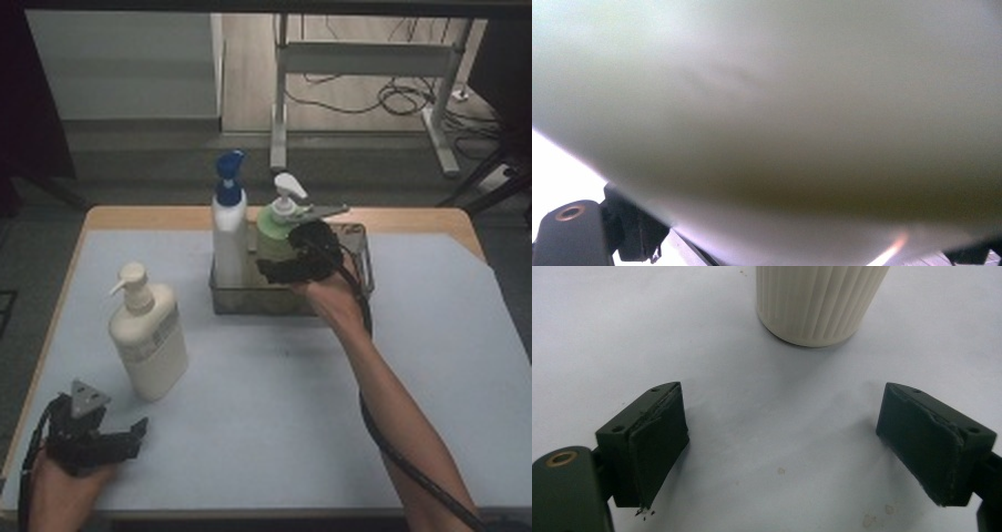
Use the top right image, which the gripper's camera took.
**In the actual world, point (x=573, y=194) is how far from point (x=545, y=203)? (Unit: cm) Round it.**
It comes to 2 cm.

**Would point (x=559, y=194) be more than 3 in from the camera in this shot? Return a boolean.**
true

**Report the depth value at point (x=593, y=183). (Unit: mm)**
Looks like 214 mm.

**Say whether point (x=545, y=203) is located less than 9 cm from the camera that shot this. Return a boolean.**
false

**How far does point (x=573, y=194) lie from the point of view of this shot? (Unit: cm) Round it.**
Point (x=573, y=194) sits about 21 cm away.

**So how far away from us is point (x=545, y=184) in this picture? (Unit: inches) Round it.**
It's roughly 8 in from the lens.

